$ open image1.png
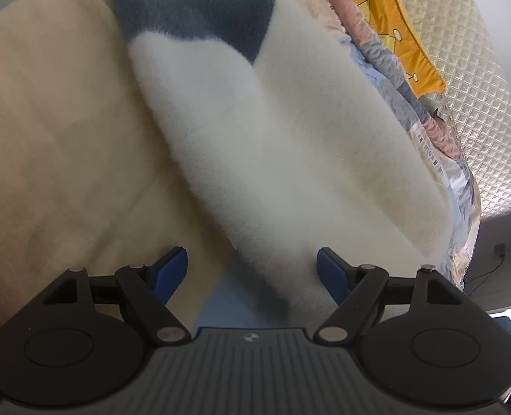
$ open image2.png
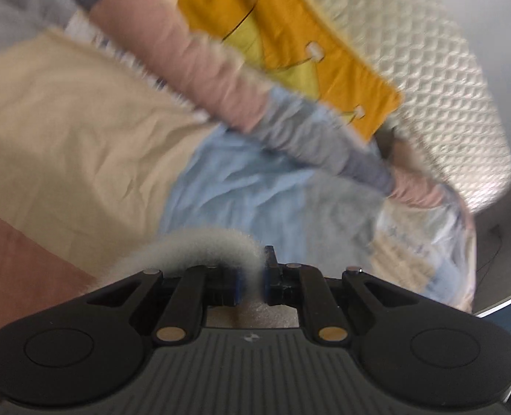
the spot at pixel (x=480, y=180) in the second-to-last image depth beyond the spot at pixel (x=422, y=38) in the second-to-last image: 28.0cm.
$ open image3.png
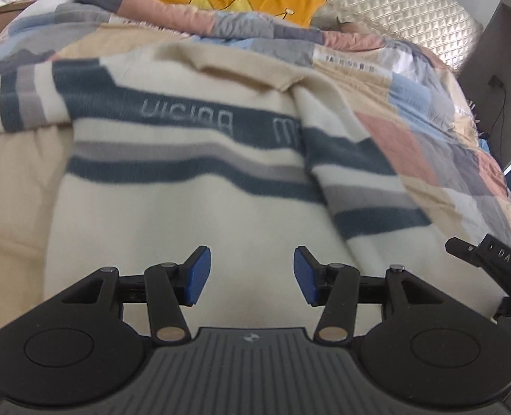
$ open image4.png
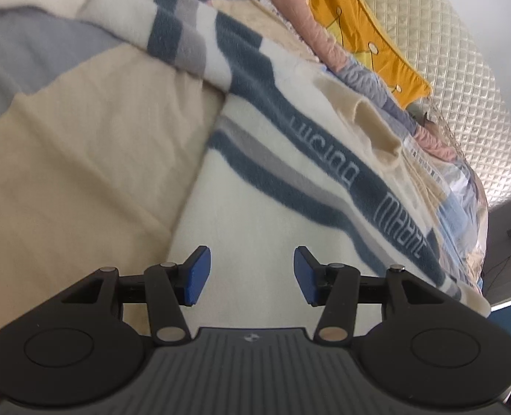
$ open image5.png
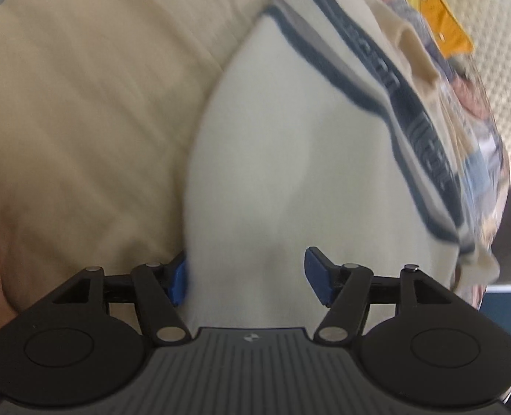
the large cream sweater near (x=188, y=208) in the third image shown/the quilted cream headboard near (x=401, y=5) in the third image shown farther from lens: The quilted cream headboard.
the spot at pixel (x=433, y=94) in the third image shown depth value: 71.6cm.
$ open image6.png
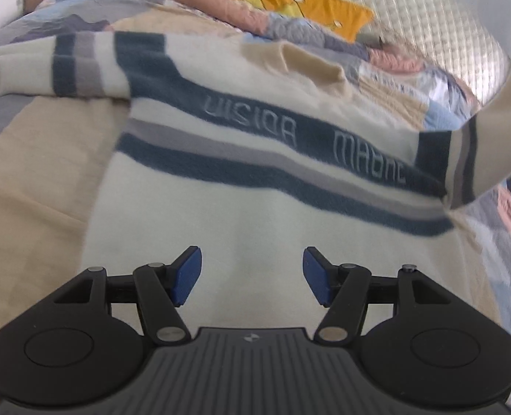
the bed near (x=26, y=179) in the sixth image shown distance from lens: 19.2cm.
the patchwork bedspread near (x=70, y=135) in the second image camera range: 18.3cm.
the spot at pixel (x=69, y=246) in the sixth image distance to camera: 18.4cm.
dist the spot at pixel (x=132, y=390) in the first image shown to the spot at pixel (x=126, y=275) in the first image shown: 5.7cm.
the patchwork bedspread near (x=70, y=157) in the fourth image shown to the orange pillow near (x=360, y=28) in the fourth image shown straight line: 96.8cm.
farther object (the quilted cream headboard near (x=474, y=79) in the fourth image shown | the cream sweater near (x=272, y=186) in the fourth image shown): The quilted cream headboard.
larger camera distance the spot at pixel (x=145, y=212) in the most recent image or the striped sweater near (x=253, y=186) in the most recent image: The striped sweater near (x=253, y=186) in the most recent image.
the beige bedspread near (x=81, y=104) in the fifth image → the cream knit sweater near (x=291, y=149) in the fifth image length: 15.1cm.
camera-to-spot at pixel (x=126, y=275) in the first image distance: 9.3cm.
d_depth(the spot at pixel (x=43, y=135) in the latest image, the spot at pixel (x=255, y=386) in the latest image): 17.8cm.
